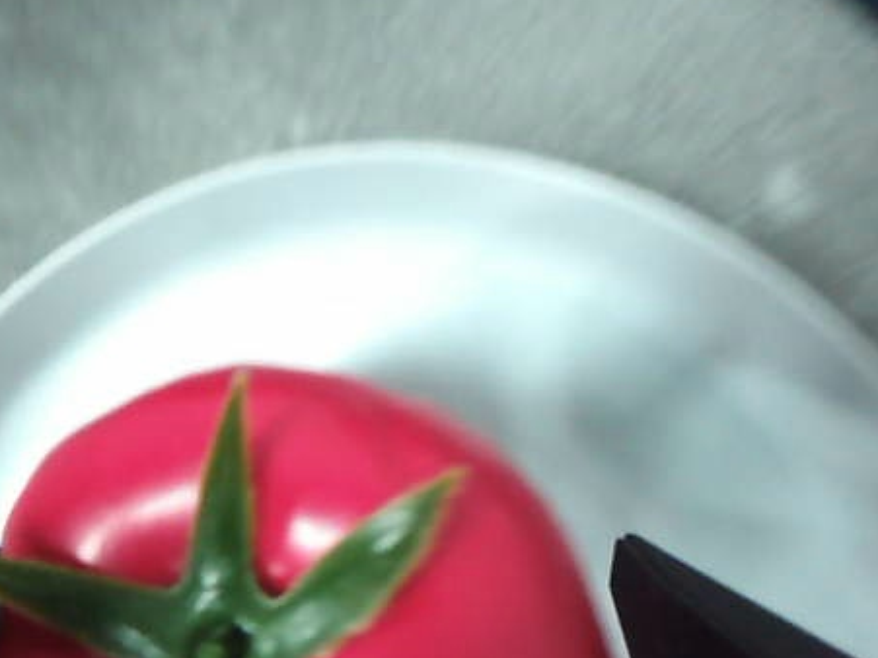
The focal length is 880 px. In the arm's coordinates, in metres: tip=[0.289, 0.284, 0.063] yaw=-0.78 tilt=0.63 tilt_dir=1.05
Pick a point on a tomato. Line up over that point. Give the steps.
Tomato: at (294, 631)
Where the gripper would land: (316, 566)
Offset right in the picture ≈ 0.004 m
Offset up in the picture ≈ -0.006 m
Picture right, in the arm's axes = (cos(yaw), sin(yaw)) = (cos(-0.78), sin(-0.78)) = (0.711, -0.703)
Picture up, in the arm's axes = (-sin(yaw), cos(yaw)) = (0.703, 0.711)
Move = offset right · picture right + offset up · picture up = 0.004 · (0.711, -0.703) + (-0.006) · (0.703, 0.711) = (-0.001, -0.007) m
New position = tip + move = (0.289, 0.284) + (-0.001, -0.007) = (0.288, 0.277) m
Length of the move = √((-0.001)² + (-0.007)²) = 0.007 m
Lined up to begin with (within 0.02 m)? 0.007 < 0.02, so yes
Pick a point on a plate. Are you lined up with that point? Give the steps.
Plate: at (450, 263)
Where the gripper would land: (316, 566)
Offset right in the picture ≈ 0.019 m
Offset up in the picture ≈ 0.053 m
Picture right, in the arm's axes = (cos(yaw), sin(yaw)) = (cos(-0.78), sin(-0.78)) = (0.711, -0.703)
Picture up, in the arm's axes = (-sin(yaw), cos(yaw)) = (0.703, 0.711)
Move = offset right · picture right + offset up · picture up = 0.019 · (0.711, -0.703) + 0.053 · (0.703, 0.711) = (0.051, 0.024) m
New position = tip + move = (0.289, 0.284) + (0.051, 0.024) = (0.340, 0.308) m
Length of the move = √(0.051² + 0.024²) = 0.056 m
Lined up (within 0.02 m)? 0.056 ≥ 0.02, so no
